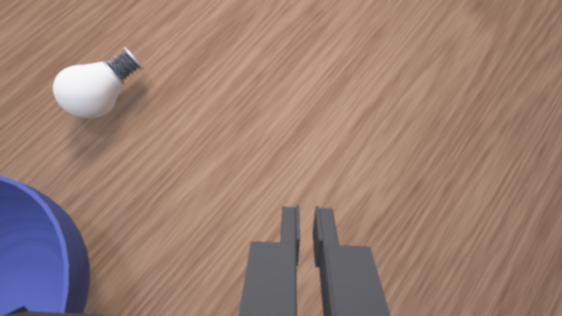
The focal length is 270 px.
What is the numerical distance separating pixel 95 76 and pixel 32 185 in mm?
124

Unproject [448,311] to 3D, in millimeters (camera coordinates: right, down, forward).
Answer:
(139, 127, 226)

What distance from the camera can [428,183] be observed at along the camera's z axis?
0.257m

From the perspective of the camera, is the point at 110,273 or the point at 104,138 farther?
the point at 104,138

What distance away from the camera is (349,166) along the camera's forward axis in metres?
0.263

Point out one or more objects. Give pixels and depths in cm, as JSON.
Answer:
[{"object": "bulb", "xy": [94, 85], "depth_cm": 24.8}]

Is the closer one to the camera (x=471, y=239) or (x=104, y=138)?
(x=471, y=239)

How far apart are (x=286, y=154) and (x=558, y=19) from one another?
34.6cm

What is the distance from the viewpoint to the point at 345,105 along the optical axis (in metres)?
0.282

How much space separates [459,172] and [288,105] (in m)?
0.178

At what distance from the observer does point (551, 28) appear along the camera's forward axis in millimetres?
304

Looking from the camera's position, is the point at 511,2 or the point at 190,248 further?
the point at 511,2

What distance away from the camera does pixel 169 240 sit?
246 mm

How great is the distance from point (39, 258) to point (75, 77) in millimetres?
163

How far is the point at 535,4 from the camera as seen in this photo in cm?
31.4

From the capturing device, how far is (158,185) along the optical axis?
0.261 metres

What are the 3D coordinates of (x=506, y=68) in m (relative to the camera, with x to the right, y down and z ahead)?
(0.241, -0.096, 0.291)

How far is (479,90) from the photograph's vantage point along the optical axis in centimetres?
28.4
